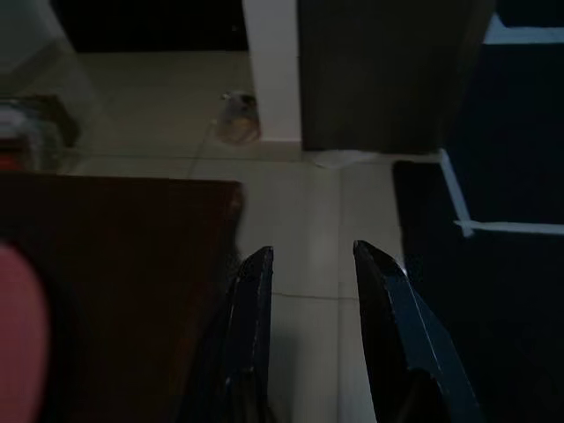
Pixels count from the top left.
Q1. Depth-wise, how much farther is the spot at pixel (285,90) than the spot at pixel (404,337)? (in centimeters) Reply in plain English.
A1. 99.5 centimetres.

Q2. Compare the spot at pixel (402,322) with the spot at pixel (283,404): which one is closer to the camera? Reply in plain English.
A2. Going with the spot at pixel (402,322).

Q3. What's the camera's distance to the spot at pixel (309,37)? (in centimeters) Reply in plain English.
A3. Maybe 94.6 centimetres.

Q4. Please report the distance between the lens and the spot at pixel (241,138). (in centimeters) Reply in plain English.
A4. 130.0 centimetres from the camera.

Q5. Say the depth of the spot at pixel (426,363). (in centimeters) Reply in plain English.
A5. 6.4 centimetres from the camera.

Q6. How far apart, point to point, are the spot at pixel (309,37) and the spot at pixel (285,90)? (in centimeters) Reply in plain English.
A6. Close to 16.8 centimetres.

